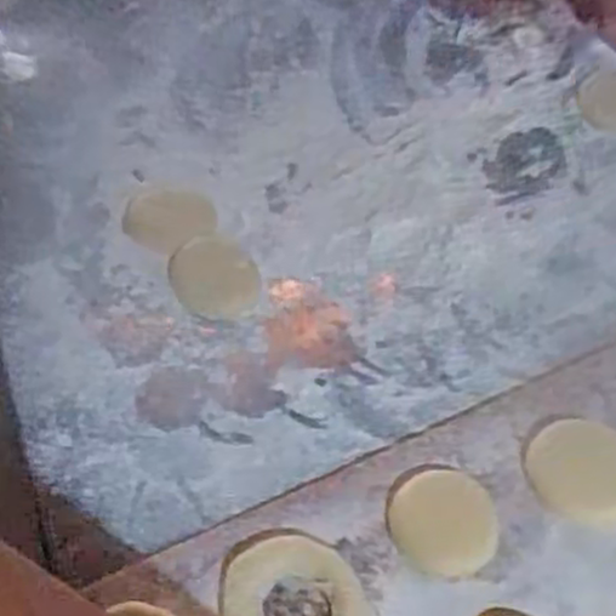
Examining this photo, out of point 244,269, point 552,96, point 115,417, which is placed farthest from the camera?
point 552,96

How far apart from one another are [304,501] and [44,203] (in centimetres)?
30.2

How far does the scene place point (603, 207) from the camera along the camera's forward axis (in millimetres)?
681

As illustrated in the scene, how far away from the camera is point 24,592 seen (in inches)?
14.42

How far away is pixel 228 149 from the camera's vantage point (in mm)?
698

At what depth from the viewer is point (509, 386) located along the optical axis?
1.935 feet

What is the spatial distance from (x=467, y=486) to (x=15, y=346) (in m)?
0.303

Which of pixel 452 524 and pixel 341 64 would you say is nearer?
pixel 452 524

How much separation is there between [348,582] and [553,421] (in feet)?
0.529

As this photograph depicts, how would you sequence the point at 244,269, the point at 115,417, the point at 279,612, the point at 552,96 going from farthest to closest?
1. the point at 552,96
2. the point at 244,269
3. the point at 115,417
4. the point at 279,612

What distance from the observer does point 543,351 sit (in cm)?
60.9

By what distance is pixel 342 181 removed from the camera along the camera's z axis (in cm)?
67.2

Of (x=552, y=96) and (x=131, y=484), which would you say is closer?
(x=131, y=484)

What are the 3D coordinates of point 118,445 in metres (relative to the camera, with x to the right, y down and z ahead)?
(-0.117, 0.085, 0.556)

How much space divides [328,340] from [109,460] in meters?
0.160

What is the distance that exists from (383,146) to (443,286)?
4.99 inches

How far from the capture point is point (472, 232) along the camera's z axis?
2.144ft

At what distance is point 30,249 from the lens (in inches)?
25.12

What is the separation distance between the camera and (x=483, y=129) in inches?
28.22

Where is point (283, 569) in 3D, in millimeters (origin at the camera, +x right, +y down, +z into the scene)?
(-14, 144, 505)

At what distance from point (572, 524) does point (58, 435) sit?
0.308 meters

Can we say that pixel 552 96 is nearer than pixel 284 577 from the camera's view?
No

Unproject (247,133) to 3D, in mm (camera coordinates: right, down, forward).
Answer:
(-47, -136, 708)
